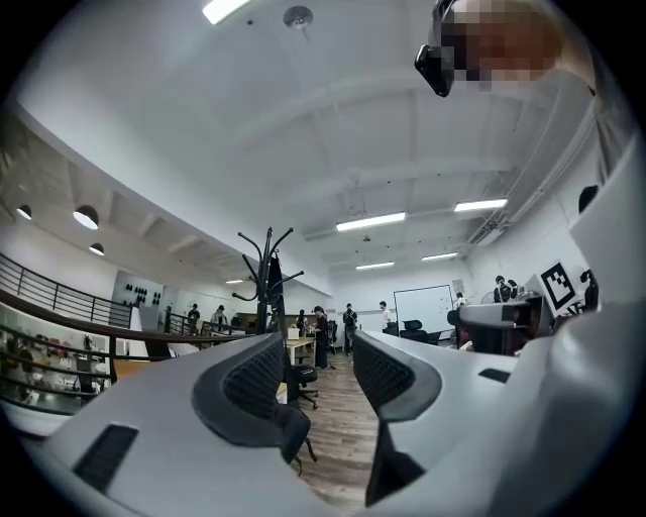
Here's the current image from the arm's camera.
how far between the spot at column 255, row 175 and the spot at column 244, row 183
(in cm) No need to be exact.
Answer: around 37 cm
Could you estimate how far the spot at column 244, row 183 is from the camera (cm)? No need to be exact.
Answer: around 226 cm
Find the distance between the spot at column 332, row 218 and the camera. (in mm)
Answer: around 3670 mm
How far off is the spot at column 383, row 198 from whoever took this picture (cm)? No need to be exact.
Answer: around 307 cm
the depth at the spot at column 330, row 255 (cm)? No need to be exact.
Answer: around 544 cm
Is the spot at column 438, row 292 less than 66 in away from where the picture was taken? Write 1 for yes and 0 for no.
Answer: 0
